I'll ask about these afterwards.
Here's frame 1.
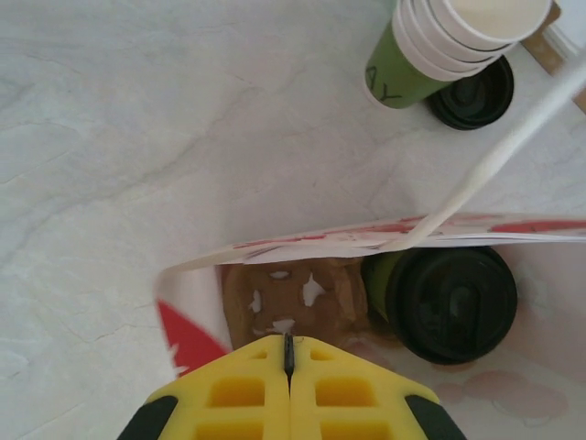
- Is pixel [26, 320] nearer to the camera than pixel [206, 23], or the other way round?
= pixel [26, 320]
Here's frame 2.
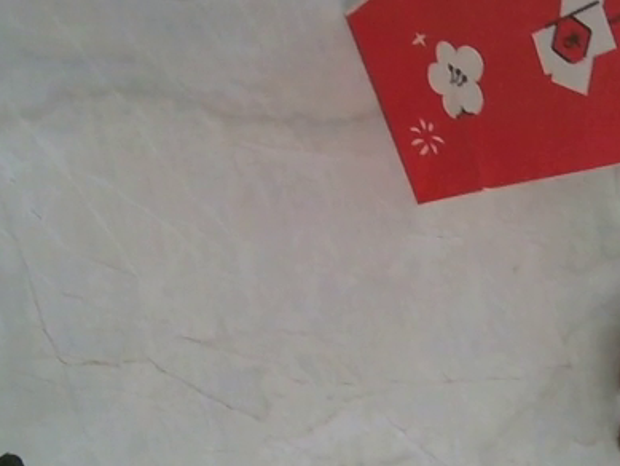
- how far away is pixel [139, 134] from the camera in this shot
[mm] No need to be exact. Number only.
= 280
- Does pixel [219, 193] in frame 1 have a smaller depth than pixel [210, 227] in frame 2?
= No
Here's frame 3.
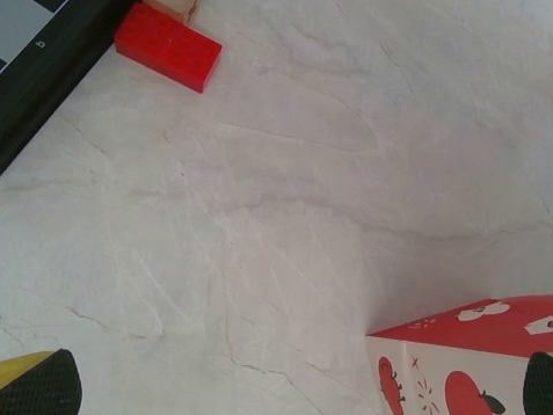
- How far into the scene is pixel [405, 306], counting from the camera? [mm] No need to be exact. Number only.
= 326
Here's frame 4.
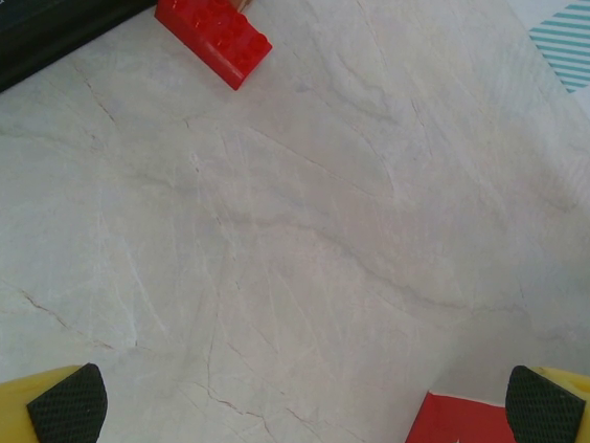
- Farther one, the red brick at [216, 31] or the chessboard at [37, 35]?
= red brick
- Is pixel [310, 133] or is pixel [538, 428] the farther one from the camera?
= pixel [310, 133]
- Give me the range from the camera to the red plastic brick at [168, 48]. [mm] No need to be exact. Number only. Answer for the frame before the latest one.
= 303
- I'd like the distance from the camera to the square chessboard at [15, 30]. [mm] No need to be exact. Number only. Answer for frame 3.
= 262
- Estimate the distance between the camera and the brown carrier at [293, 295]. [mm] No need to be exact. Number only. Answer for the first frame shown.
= 338
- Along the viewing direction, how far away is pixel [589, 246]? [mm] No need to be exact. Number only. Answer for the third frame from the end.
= 404
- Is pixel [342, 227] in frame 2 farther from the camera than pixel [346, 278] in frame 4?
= Yes
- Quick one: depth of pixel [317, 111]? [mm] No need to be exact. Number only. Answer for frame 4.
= 292
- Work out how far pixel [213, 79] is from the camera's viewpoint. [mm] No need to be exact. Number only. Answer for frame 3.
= 327
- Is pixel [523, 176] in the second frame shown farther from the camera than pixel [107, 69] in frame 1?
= No
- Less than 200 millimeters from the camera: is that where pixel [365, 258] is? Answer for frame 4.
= No
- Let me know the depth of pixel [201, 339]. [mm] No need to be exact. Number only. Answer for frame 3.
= 290
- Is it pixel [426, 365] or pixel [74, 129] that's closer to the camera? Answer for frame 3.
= pixel [426, 365]
